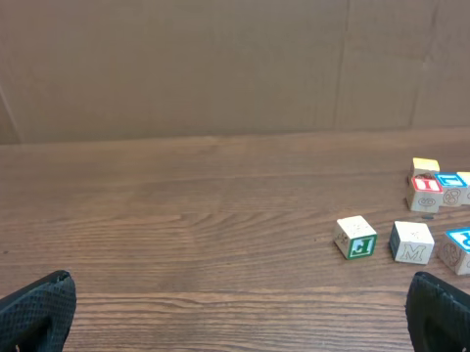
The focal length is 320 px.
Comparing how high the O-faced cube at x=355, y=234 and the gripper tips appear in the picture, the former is higher.
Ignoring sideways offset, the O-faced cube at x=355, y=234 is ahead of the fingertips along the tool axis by 18 cm.
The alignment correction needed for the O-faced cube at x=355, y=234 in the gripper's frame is 12 cm to the right and 12 cm down.
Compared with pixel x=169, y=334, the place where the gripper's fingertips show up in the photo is higher.
